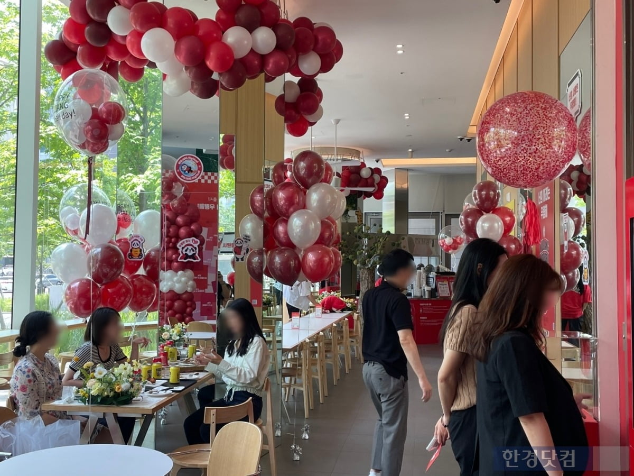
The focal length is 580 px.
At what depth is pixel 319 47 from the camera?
15.1 feet

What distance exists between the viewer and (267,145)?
8672 mm

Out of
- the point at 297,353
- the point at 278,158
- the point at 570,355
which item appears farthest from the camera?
the point at 278,158

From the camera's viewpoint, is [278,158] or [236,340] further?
[278,158]

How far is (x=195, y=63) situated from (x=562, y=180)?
109 inches

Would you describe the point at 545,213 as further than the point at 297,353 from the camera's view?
No

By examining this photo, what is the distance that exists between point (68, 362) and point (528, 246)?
4.75 m

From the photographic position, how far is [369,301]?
3.97m

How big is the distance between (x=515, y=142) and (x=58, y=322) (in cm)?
313

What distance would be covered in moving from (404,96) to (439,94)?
564 mm

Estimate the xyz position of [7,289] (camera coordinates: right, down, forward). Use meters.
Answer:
(-3.16, 0.53, 5.90)

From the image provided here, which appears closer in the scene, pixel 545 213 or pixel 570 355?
pixel 570 355

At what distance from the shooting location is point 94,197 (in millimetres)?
4316

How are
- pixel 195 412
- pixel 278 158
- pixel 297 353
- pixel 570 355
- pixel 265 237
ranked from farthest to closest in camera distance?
pixel 278 158
pixel 297 353
pixel 265 237
pixel 195 412
pixel 570 355

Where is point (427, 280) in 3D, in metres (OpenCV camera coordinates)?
(2.43, 0.92, 12.70)

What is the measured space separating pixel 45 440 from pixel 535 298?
9.07ft

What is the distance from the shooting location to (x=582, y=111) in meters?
3.70

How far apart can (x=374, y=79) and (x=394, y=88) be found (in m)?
0.55

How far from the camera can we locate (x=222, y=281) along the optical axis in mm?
5379

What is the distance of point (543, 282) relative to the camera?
6.23ft

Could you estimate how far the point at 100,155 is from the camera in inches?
171

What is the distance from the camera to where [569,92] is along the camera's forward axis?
4246mm

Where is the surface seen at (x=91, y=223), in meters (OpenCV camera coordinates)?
(-1.66, -0.11, 4.26)
